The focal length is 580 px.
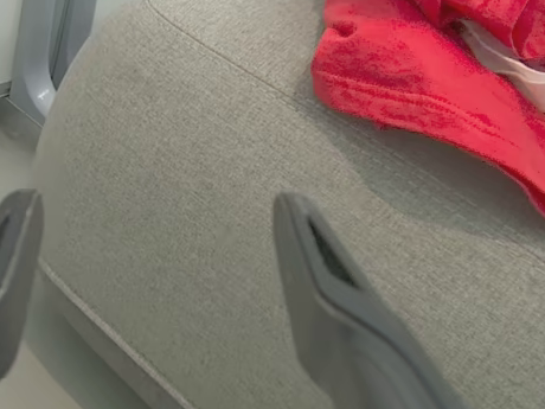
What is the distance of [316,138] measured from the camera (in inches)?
12.22

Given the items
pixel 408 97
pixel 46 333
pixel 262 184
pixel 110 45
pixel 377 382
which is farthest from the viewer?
pixel 46 333

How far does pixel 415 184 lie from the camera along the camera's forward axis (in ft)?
0.988

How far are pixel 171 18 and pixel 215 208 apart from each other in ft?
0.396

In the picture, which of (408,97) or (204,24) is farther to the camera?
(204,24)

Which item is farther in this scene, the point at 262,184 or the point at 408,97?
the point at 262,184

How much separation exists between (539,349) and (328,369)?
0.753ft

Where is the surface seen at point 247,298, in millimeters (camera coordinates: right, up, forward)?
(-14, -52, 329)

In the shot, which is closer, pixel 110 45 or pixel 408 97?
pixel 408 97

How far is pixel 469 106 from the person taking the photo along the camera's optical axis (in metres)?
0.279

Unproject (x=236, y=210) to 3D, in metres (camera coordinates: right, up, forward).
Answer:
(-0.019, -0.003, 0.318)

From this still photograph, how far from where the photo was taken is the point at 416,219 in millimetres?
297

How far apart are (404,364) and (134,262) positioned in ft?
0.993

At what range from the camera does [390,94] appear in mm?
286

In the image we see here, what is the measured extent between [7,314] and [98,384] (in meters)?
0.451

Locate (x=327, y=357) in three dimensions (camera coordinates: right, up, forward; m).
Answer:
(0.007, -0.022, 0.086)

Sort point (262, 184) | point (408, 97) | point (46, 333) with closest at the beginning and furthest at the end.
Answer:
point (408, 97)
point (262, 184)
point (46, 333)

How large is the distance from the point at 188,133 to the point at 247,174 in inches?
1.64

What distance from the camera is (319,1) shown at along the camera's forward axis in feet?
1.228

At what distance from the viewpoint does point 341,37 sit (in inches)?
11.95

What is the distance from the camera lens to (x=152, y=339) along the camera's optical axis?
381 mm

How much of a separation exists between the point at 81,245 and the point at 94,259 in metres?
0.014

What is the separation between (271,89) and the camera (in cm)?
32.0
